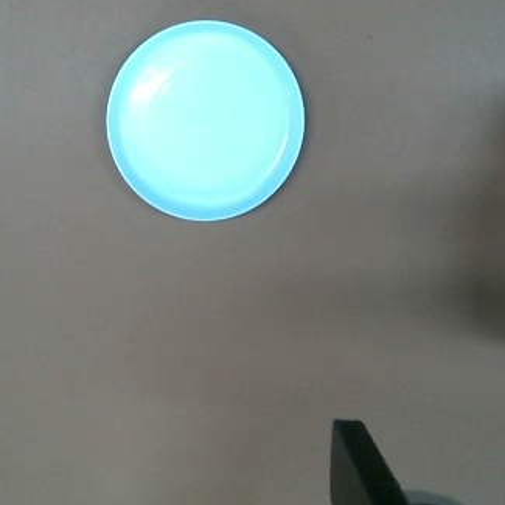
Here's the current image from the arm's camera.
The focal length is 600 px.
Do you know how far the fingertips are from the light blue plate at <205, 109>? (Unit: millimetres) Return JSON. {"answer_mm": 446}
